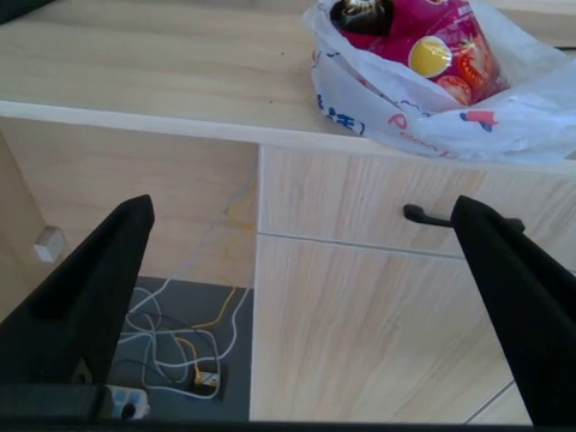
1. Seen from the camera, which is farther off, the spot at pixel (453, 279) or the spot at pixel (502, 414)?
spot at pixel (502, 414)
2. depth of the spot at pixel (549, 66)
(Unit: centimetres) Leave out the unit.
40.4
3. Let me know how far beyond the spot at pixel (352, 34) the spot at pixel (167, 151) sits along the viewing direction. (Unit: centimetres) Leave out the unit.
57.2
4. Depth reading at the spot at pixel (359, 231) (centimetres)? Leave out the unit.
46.5
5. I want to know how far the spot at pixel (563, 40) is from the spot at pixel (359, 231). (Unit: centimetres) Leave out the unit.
52.6
